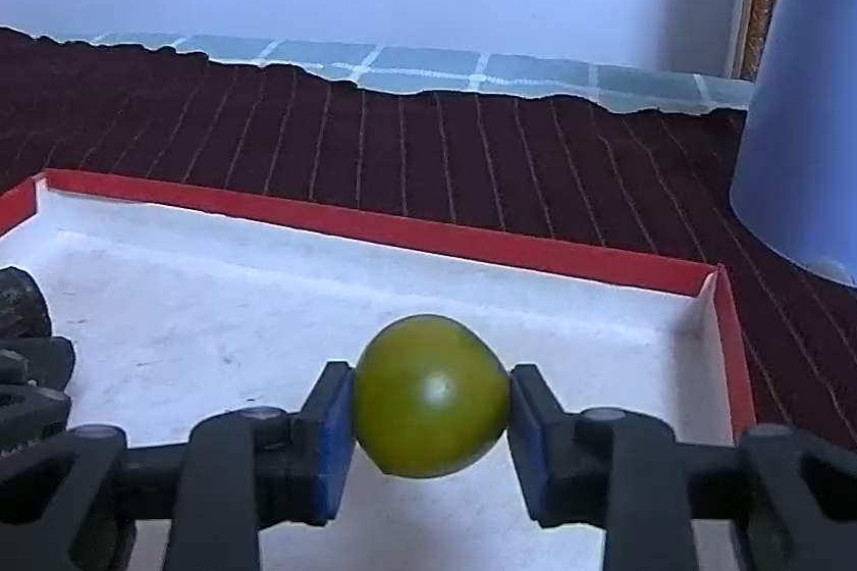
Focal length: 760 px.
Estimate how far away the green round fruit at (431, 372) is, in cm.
13.7
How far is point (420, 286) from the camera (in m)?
0.312
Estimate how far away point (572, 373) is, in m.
0.276
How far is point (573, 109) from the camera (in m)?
0.502
